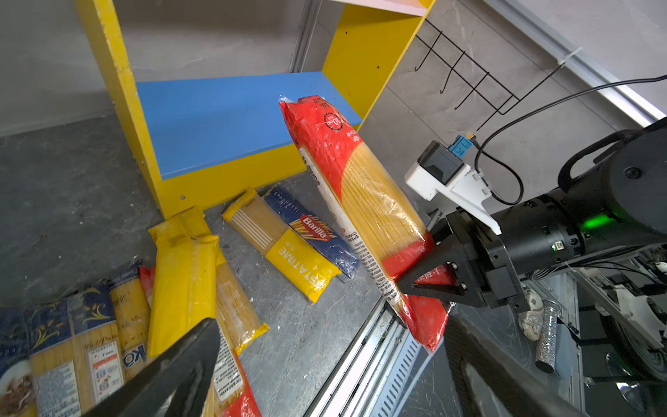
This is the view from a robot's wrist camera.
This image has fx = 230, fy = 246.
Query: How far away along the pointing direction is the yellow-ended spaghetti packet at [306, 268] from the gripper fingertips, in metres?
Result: The yellow-ended spaghetti packet at [306, 268]: 0.317 metres.
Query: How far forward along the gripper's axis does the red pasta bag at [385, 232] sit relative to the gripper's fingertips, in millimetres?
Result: About 142 millimetres along the axis.
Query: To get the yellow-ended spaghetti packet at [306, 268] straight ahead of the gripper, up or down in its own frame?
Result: The gripper should go down.
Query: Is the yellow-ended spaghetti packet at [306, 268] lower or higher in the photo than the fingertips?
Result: In the photo, the yellow-ended spaghetti packet at [306, 268] appears higher than the fingertips.
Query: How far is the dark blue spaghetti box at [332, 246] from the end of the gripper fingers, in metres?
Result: Roughly 0.445 metres.
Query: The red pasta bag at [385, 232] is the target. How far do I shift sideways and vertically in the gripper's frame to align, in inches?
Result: Go 2.3 inches right and 2.1 inches down.
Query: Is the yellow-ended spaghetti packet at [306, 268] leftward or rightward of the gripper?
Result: Should be left.
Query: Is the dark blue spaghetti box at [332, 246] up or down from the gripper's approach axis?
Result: The gripper should go down.
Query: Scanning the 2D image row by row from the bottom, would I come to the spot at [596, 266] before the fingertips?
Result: No.
